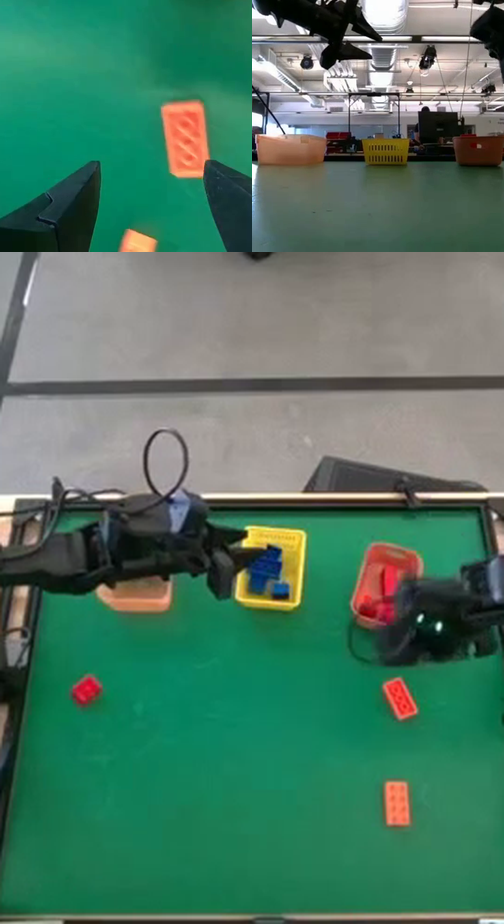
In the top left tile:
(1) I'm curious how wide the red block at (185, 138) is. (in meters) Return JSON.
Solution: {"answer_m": 0.039}
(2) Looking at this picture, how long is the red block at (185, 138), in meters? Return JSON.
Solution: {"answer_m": 0.074}
